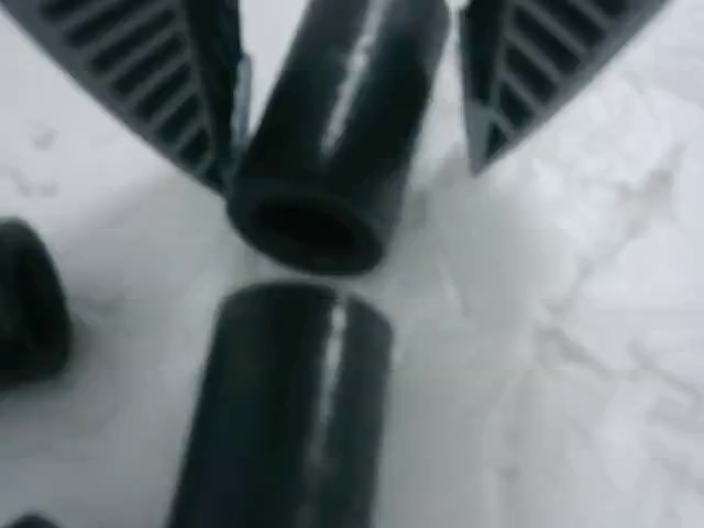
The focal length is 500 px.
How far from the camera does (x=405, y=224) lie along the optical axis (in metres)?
0.118

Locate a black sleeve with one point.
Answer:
(331,143)

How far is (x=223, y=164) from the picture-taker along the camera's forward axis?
0.419 feet

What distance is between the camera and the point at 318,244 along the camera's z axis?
0.105 meters
